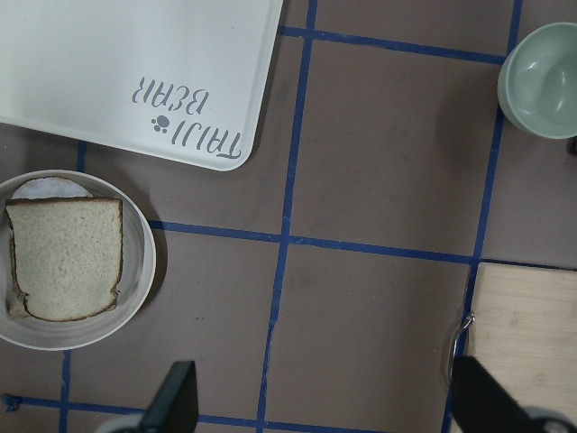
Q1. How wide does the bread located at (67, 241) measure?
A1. Something like 4.5 inches.

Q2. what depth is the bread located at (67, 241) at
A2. The camera is 18.5 inches from the bread located at (67, 241).

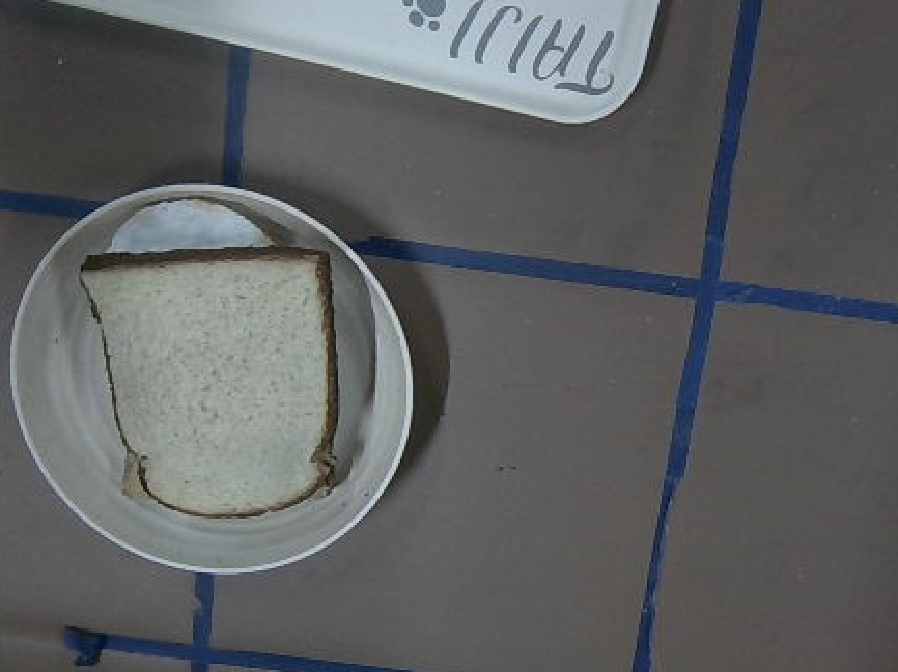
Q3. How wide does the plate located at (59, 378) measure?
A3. Something like 7.9 inches.

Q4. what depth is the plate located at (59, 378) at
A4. The camera is 19.5 inches from the plate located at (59, 378).

